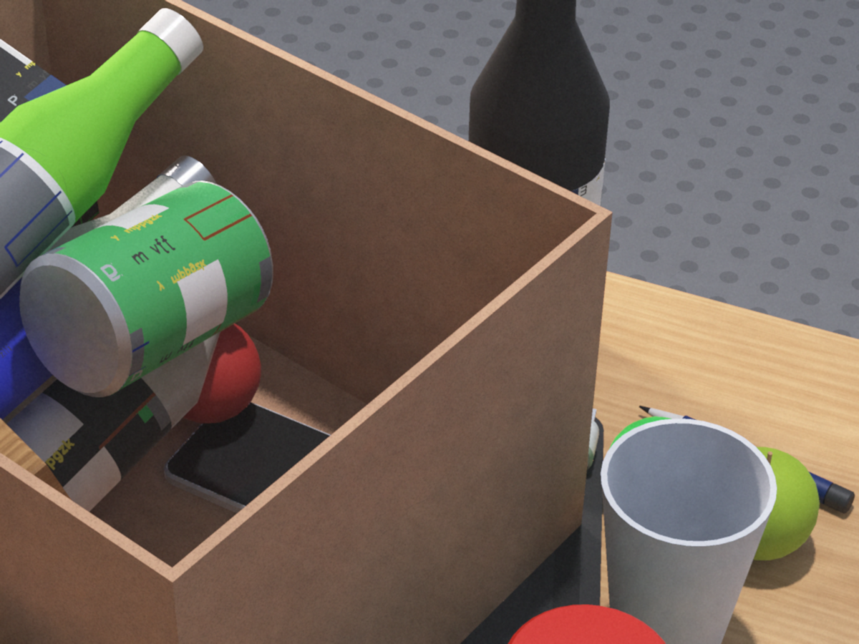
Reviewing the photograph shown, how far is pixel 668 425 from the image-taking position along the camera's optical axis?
102.0cm

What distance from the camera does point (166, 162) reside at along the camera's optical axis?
1175 mm

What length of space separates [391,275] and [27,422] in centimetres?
21.0

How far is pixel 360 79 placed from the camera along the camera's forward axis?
2.598 m

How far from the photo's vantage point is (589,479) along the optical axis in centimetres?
113.6

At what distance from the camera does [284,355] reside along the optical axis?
1.202 metres

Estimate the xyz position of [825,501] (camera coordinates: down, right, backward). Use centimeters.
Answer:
(10.0, 22.0, -112.0)

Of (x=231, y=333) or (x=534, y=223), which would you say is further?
(x=231, y=333)

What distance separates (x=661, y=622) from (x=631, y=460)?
0.082 metres

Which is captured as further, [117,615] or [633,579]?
[633,579]

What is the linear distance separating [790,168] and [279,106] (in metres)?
1.493

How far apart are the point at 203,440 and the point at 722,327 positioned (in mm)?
329

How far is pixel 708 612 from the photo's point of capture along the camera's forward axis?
3.300 ft

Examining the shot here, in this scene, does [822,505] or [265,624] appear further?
[822,505]

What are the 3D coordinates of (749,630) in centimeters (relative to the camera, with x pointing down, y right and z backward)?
(16.2, 16.8, -106.0)

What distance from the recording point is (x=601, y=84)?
42.64 inches

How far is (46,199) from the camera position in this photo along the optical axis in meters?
0.969
